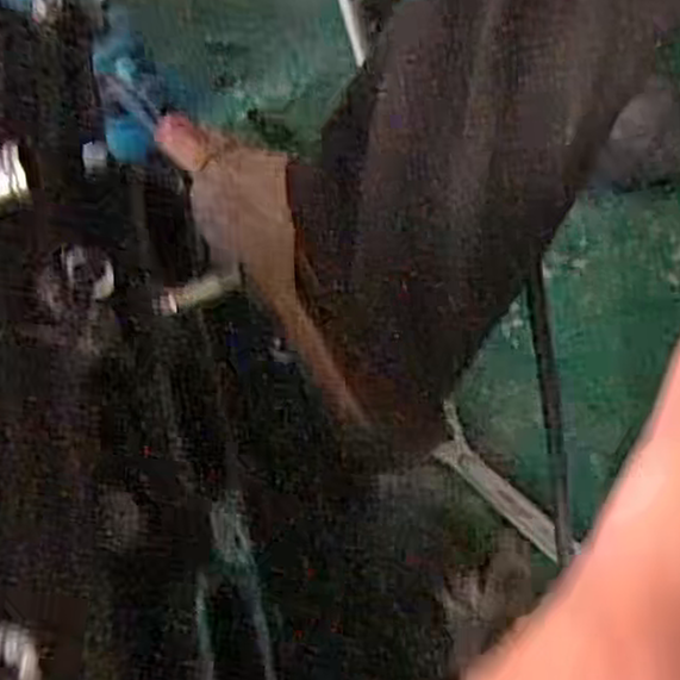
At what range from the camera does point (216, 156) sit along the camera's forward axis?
55.6 cm

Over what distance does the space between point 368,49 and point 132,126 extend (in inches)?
18.60

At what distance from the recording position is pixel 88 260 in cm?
34.4

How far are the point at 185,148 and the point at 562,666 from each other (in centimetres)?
44.4

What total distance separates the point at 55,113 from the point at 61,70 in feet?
0.053

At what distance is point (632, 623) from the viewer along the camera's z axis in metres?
0.157

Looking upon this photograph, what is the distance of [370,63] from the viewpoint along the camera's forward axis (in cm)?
111.4

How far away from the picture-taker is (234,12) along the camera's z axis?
1.214 m

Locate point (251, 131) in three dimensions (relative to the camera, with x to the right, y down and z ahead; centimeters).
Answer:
(-9.9, -23.2, 105.9)

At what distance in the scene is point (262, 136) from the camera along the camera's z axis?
1.065m

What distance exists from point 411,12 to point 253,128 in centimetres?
24.6

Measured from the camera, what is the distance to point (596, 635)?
157 mm

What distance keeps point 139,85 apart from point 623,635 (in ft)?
2.119

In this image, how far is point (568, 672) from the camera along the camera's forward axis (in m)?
0.154

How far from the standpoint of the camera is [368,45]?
1.136 meters

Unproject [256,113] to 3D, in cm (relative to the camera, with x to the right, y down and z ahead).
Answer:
(-9.2, -25.0, 105.0)

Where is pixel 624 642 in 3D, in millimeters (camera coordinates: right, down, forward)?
(48, 51, 155)
